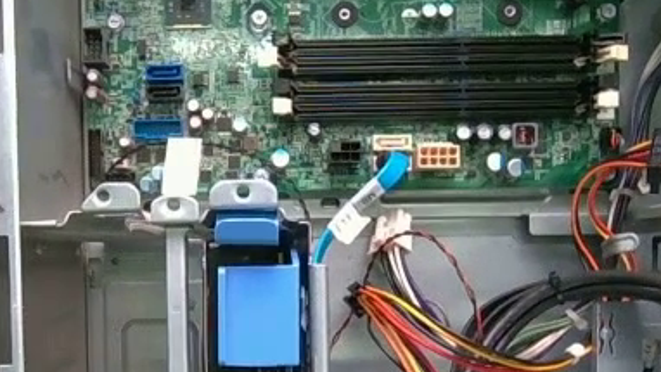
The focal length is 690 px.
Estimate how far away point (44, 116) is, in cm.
26.9
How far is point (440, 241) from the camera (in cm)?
32.3
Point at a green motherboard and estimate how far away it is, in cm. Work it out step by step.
Position in the image: (274, 0)
Edge pixels: (85, 28), (620, 28)
Span in the image = 620 − 85 = 535 px
Real span ≈ 24.2 cm
Depth = focal length × real span ÷ span in the image = 690 × 24.2 ÷ 535 = 31.2 cm
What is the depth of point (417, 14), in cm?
31.0
